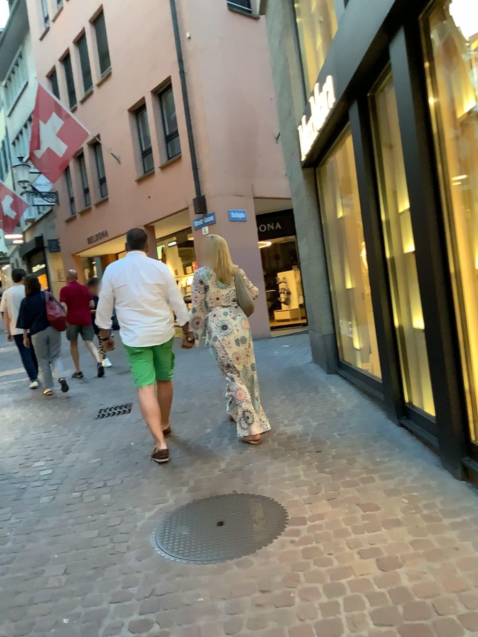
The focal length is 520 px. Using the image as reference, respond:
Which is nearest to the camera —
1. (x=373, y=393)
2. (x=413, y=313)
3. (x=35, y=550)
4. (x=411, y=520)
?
(x=411, y=520)

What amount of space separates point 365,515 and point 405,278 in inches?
72.5

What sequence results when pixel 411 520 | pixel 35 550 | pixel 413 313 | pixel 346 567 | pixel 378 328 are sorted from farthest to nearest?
pixel 378 328 → pixel 413 313 → pixel 35 550 → pixel 411 520 → pixel 346 567

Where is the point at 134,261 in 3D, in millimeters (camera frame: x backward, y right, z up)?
(-4012, -791, 385)

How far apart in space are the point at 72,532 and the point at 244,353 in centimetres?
181

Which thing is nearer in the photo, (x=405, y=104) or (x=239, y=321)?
(x=405, y=104)

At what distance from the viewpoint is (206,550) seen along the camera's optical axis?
2557 millimetres

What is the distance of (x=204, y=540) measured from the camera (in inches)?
104

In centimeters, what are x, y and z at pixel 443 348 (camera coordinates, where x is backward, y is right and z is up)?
(-290, 114, -20)

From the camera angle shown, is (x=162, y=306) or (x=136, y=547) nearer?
(x=136, y=547)

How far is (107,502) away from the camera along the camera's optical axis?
3.27m

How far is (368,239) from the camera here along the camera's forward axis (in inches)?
156

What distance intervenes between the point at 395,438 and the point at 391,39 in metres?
2.53

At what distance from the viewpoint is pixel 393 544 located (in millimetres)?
2354

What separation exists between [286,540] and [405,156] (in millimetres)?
2153

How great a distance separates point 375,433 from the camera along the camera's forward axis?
12.6 feet

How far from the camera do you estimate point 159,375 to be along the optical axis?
4.08 m

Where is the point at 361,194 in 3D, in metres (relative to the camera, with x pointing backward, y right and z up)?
(-3.98, 0.94, 0.89)

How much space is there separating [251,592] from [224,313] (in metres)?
2.31

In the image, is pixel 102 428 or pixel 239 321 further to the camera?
pixel 102 428

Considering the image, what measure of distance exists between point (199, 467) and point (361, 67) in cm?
292

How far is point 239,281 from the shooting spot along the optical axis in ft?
13.9

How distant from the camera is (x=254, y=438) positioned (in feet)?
13.1
